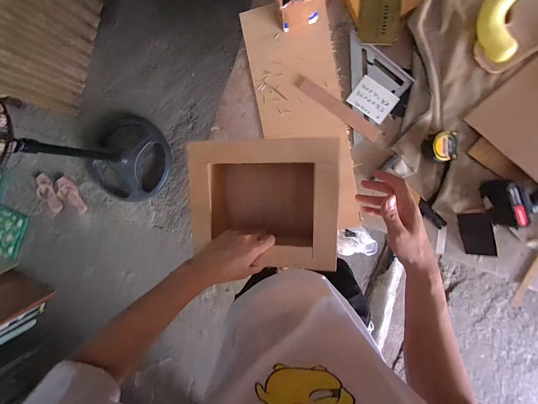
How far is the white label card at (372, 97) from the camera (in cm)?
57.3
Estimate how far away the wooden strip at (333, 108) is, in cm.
58.1
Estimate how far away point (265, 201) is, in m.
0.395
